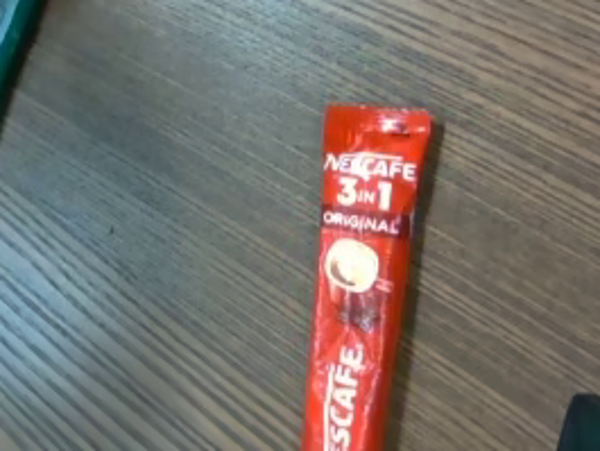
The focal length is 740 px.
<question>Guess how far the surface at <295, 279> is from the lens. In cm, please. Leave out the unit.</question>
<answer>25.6</answer>
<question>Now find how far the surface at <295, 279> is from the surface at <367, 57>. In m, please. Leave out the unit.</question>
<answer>0.078</answer>
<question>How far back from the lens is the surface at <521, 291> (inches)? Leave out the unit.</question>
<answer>9.1</answer>
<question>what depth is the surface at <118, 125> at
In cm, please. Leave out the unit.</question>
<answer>27.7</answer>
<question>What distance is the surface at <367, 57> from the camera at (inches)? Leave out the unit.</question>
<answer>9.4</answer>
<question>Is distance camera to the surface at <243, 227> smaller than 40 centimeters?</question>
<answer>Yep.</answer>
